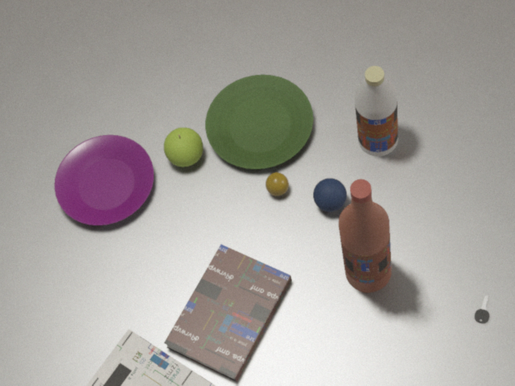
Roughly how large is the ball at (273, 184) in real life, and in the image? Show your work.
True size ≈ 3.8 cm
Edges: (265, 184), (288, 184)
Apparent size = 288 − 265 = 23 px
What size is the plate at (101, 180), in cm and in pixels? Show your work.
True size ≈ 17.4 cm
Edges: (57, 198), (151, 161)
Apparent size = √((151 − 57)² + (198 − 161)²) = 101 px
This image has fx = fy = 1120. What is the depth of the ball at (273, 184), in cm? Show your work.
Depth = focal length × true size / apparent size = 1120 × 3.8 / 23 = 185.0 cm
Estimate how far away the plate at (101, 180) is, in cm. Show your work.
Depth = focal length × true size / apparent size = 1120 × 17.4 / 101 = 193.0 cm
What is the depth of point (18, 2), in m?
2.171
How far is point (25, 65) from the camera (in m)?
2.102
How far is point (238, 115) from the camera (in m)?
1.991
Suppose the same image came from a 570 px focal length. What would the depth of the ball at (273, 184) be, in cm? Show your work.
Depth = focal length × true size / apparent size = 570 × 3.8 / 23 = 94.2 cm
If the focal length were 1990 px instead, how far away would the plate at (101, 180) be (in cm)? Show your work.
Depth = focal length × true size / apparent size = 1990 × 17.4 / 101 = 342.8 cm
